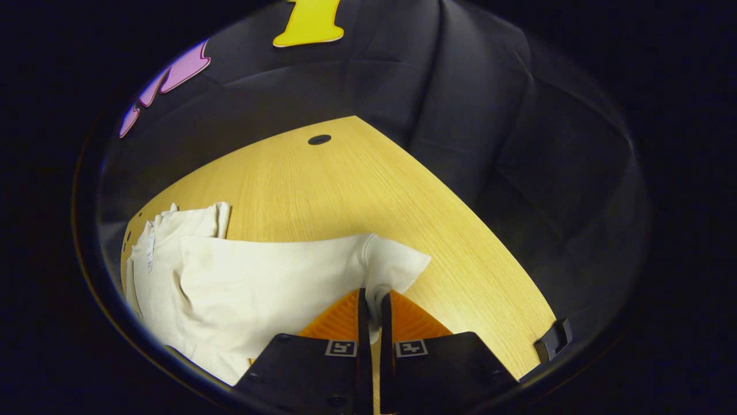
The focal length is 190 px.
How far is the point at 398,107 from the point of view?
477 mm

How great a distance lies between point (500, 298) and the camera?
13.8cm

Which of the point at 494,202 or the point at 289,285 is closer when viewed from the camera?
the point at 289,285

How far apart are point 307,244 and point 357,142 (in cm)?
27.4

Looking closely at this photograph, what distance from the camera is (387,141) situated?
361mm

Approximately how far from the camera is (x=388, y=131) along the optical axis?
540 mm

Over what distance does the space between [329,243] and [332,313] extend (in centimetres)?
10.3

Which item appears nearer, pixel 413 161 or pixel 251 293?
pixel 251 293

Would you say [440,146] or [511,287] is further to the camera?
[440,146]

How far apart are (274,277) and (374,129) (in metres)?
0.41

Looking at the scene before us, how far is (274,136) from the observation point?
0.44 metres

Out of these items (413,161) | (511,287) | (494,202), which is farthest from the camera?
(494,202)

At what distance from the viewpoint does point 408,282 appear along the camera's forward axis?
0.15m

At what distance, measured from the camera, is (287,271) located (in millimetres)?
170

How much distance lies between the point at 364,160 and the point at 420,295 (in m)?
0.25

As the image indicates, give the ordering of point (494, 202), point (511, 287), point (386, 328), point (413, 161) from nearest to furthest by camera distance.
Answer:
point (386, 328), point (511, 287), point (413, 161), point (494, 202)

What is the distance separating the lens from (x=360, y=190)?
25.3 cm

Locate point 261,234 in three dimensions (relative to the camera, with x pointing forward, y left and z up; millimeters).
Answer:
(205, 138, -32)

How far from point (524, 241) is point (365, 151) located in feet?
1.65

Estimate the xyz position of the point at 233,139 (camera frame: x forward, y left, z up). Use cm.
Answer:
(38.0, 38.8, 23.7)

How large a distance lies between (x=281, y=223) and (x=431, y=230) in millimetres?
185

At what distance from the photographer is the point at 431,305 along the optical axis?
0.472ft

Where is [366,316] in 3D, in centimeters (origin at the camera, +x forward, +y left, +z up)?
(9.7, 0.2, -7.2)
